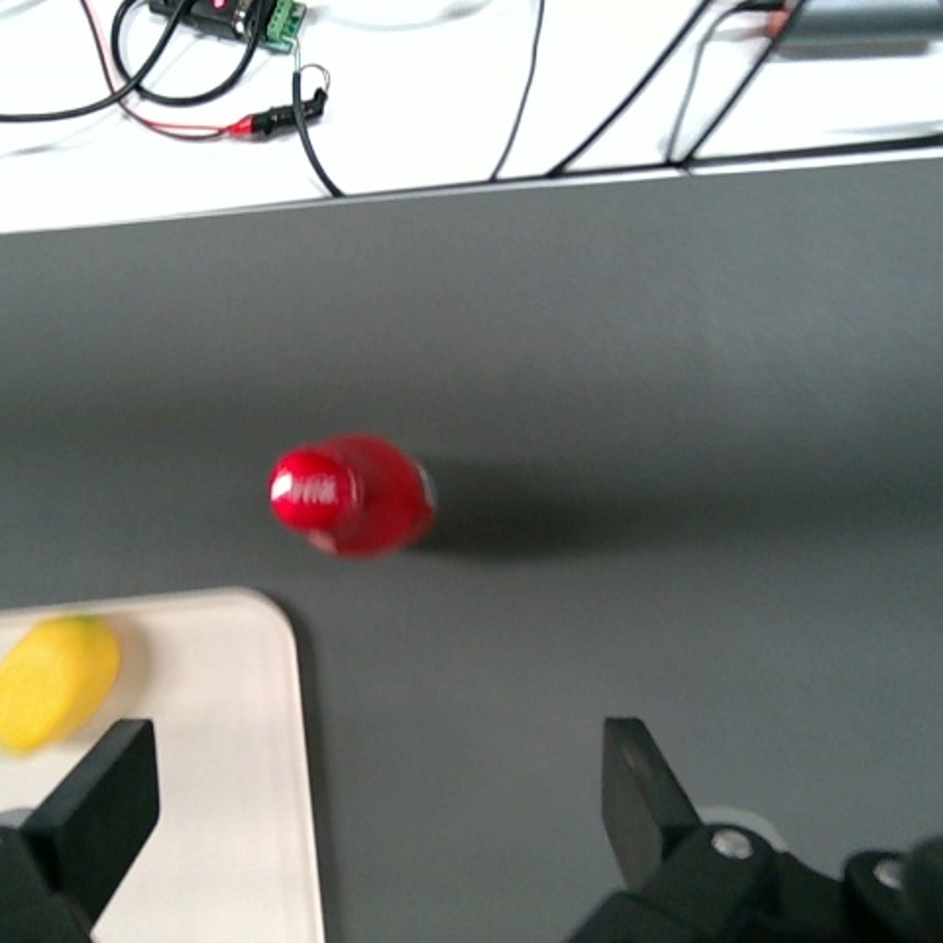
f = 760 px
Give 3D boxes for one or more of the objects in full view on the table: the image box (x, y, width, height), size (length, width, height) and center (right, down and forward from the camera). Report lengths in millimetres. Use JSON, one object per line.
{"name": "red bottle", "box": [269, 434, 165, 122], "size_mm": [43, 43, 174], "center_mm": [-39, 13, 329]}

